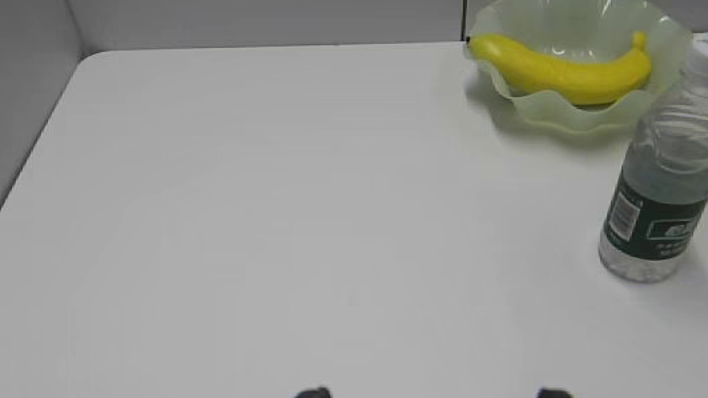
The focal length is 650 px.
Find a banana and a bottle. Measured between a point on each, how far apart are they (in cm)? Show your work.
Banana: pixel (562, 67), depth ≈ 59.6 cm
Bottle: pixel (667, 164), depth ≈ 39.9 cm
Gap in the image plane ≈ 11.9 cm
Depth gap = 59.6 − 39.9 = 19.7 cm
Distance = √(gap in the image plane² + depth gap²) = √(11.9² + 19.7²) = 23.0 cm
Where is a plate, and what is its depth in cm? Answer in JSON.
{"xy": [670, 31], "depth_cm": 63.2}
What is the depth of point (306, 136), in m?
0.587
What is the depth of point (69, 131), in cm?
58.7
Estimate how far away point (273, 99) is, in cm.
62.6
